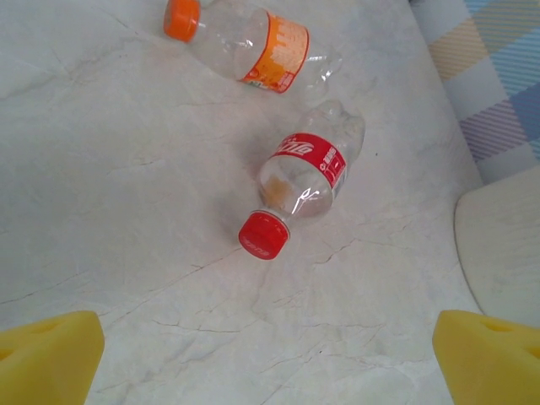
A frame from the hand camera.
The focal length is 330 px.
Input: What two moves in the plane normal to the approach direction would put the TCP in line with the orange-label bottle at [270, 46]? Roughly is fine.
Output: 0 inches to the right / 3 inches up
Input: Along the gripper's axis, how far is the red-label bottle at [309, 169] ahead of the jaws? Roughly is fine.
Output: 6 inches
Input: Is the robot's tool lined up with the red-label bottle at [309, 169], allowing 0.7 inches of error?
Output: No
